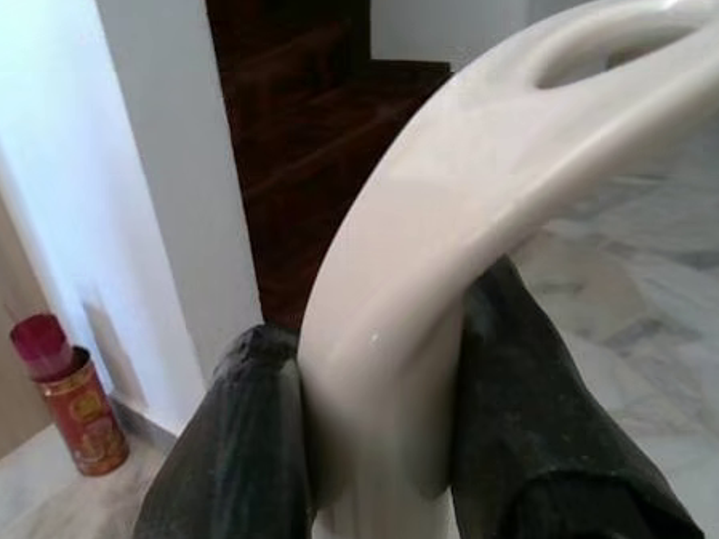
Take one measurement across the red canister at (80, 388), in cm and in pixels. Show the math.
Actual span ≈ 8.7 cm
Edge pixels: (48, 405), (98, 379)
Apparent span = √((98 - 48)² + (405 - 379)²) = 56 px
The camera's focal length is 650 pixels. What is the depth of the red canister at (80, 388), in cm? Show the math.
Distance from the camera = focal length · actual span / apparent span = 650 · 8.7 / 56 = 101.0 cm
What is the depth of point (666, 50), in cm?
6.1
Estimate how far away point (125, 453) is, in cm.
116.3
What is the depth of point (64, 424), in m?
1.06
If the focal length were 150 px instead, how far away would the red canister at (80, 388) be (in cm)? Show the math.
Distance from the camera = focal length · actual span / apparent span = 150 · 8.7 / 56 = 23.3 cm
